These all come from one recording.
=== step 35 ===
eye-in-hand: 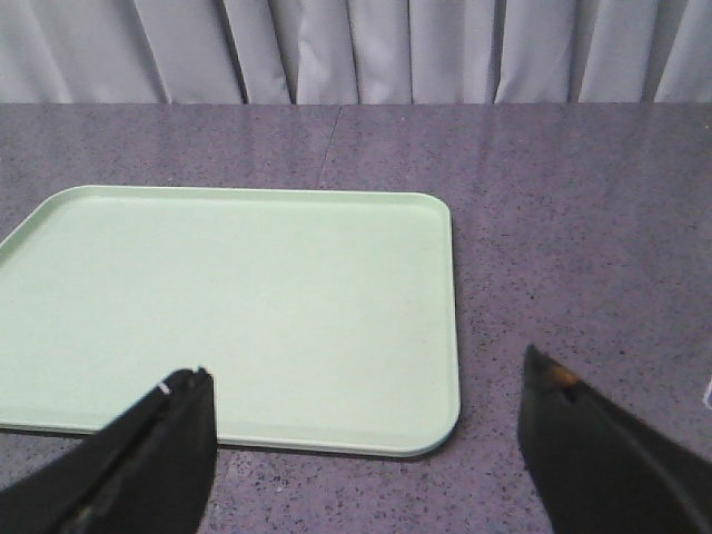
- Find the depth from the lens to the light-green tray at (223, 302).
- 40.3 cm
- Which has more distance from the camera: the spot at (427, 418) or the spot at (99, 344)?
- the spot at (99, 344)
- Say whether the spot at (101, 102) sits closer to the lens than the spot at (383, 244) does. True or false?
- false
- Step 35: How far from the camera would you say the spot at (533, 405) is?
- 10.7 cm
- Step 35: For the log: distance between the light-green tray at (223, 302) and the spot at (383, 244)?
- 13.7 cm
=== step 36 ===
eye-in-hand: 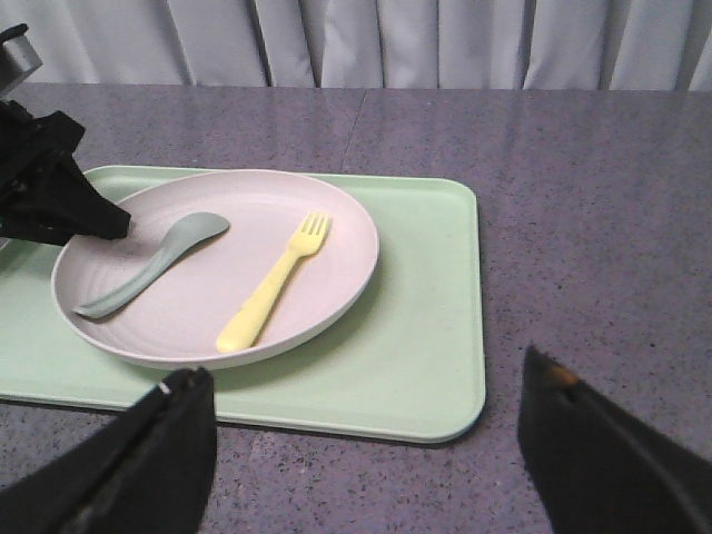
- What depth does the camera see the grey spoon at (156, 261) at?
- 42.5 cm
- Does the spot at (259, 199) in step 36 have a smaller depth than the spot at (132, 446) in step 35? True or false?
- false
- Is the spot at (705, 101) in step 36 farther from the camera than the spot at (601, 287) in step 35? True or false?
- true
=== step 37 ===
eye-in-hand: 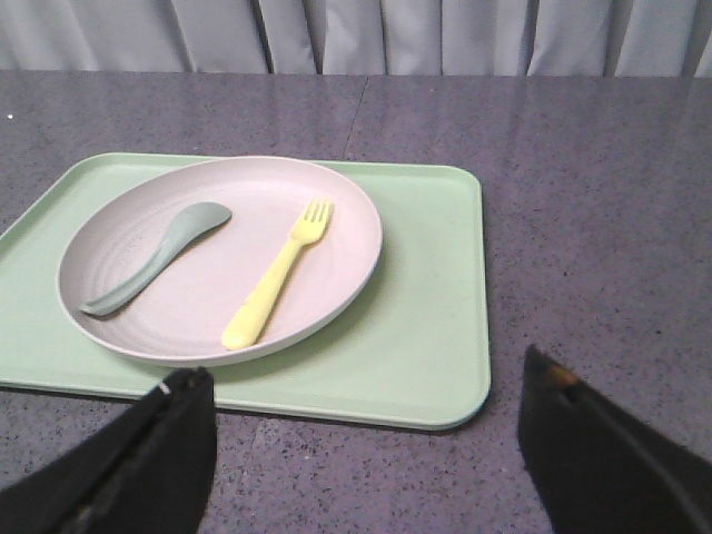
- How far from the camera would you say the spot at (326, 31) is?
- 67.5 cm
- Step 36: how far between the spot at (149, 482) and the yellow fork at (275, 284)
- 31.0 cm
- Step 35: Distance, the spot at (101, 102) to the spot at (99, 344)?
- 47.1 cm
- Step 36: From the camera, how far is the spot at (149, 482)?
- 8.6 cm
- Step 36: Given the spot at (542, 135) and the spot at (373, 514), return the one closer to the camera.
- the spot at (373, 514)
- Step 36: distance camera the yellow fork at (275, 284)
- 39.4 cm
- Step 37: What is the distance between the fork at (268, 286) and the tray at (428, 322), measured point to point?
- 11.1 cm
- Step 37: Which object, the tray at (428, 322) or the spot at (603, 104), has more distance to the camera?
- the spot at (603, 104)
